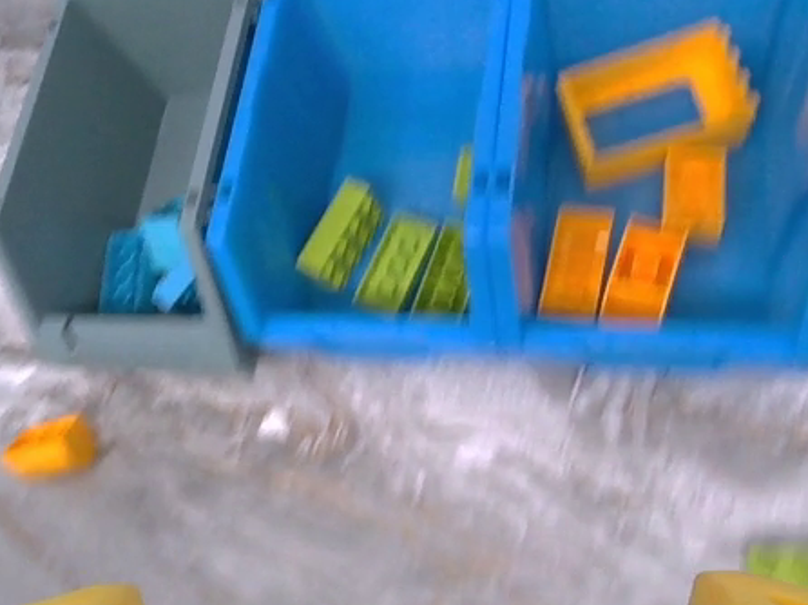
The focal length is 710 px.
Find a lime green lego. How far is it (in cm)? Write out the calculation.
Location: (343, 234)
Endpoints: (317, 279), (370, 188)
Apparent size = √((370 - 317)² + (279 - 188)²) = 105 px
True size ≈ 6.8 cm
Distance from the camera = focal length · true size / apparent size = 710 · 6.8 / 105 = 46.0 cm
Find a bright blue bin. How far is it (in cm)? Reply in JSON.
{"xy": [379, 44], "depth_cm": 48.5}
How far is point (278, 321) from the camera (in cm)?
41.3
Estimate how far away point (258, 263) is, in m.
0.410
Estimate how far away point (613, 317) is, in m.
0.379
